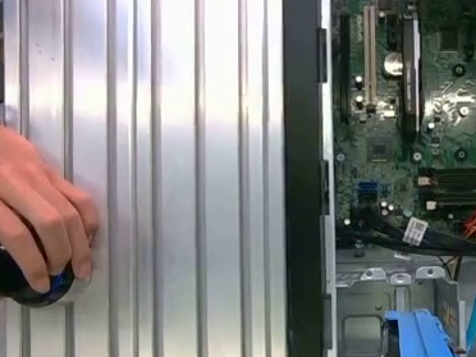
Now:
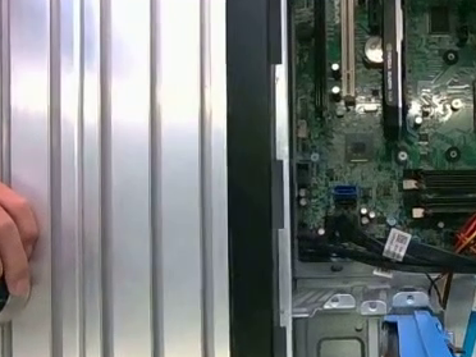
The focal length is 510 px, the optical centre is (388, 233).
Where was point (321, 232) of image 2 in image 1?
[347, 222]
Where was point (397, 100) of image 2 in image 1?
[415, 109]
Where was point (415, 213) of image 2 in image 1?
[428, 205]
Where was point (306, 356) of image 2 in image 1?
[333, 331]
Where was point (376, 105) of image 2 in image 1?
[394, 112]
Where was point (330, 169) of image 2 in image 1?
[354, 168]
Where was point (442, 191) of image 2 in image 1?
[451, 187]
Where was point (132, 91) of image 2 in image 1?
[179, 99]
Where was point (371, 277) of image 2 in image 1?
[390, 261]
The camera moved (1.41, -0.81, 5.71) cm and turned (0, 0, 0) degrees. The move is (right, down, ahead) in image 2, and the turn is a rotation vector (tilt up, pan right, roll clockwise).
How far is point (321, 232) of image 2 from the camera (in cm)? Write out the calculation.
Same point in image 1: (347, 222)
Lens distortion: small
Corrected for the turn = (347, 222) rotated by (0, 0, 0) degrees = (347, 222)
Shift in x = 347 - 321 = 26 px
Pixels from centre = 347 - 388 = -41 px
Depth = (focal length × move right - pixels from centre × move ahead) / shift = (510 × 1.41 - (-41) × 5.71) / 26 = (719.1 - (-234.11)) / 26 = 953.21 / 26 = 36.7 cm
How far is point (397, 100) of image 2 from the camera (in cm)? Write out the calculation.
Same point in image 1: (415, 109)
Lens distortion: small
Corrected for the turn = (415, 109) rotated by (0, 0, 0) degrees = (415, 109)
Shift in x = 415 - 397 = 18 px
Pixels from centre = 415 - 388 = 27 px
Depth = (focal length × move right - pixels from centre × move ahead) / shift = (510 × 1.41 - 27 × 5.71) / 18 = (719.1 - 154.17) / 18 = 564.93 / 18 = 31.4 cm
